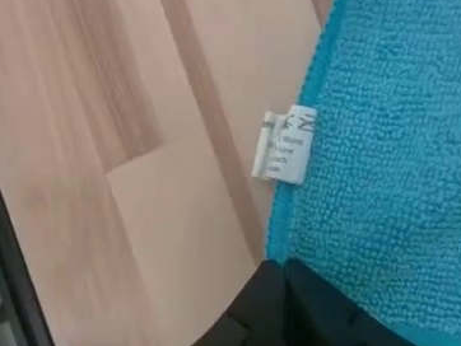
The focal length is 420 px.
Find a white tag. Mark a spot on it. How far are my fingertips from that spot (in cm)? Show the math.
Where the fingertips would meet: pixel (275, 275), depth ≈ 10.9 cm
White tag: pixel (284, 145), depth ≈ 11.7 cm
Ahead = object depth - fingertip depth = 11.7 - 10.9 = 0.8 cm
Right of the fingertips ≈ 0.3 cm
Down from the fingertips ≈ -3.5 cm
Straight-line distance = √(ahead² + right² + down²) = √(0.8² + 0.3² + (-3.5)²) = 3.6 cm
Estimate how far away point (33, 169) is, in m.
0.164
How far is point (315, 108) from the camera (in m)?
0.118
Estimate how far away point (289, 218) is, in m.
0.120
